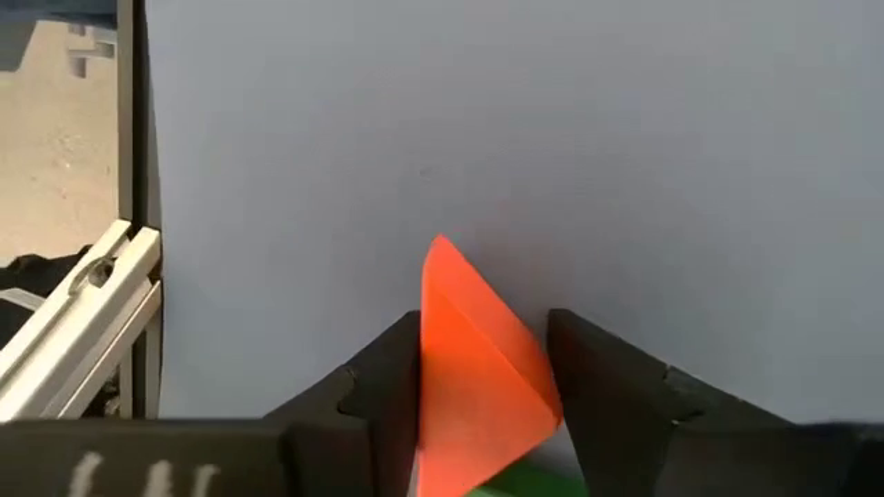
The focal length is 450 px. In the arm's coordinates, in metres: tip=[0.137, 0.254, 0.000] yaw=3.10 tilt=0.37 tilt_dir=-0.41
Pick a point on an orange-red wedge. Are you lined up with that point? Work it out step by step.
Orange-red wedge: pixel (471, 373)
Where the gripper would land: (488, 327)
Offset right in the image ≈ 0.003 m
Offset up in the image ≈ 0.001 m
Image right, in the arm's axes = (cos(yaw), sin(yaw)) = (cos(3.10), sin(3.10)) = (-0.999, 0.042)
Image up, in the arm's axes = (-sin(yaw), cos(yaw)) = (-0.042, -0.999)
Move = offset right · image right + offset up · image up = 0.003 · (-0.999, 0.042) + 0.001 · (-0.042, -0.999) = (-0.003, -0.001) m
New position = tip + move = (0.137, 0.254) + (-0.003, -0.001) = (0.134, 0.253) m
Length of the move = √((-0.003)² + (-0.001)²) = 0.003 m
Lined up (within 0.02 m)? 0.003 < 0.02, so yes
